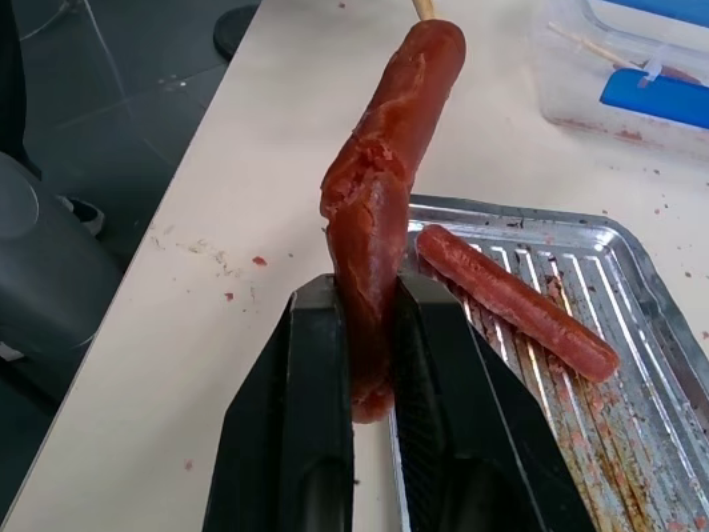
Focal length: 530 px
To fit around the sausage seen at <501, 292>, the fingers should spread 1.7 centimetres.
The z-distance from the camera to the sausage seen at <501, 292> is 21.5 centimetres.
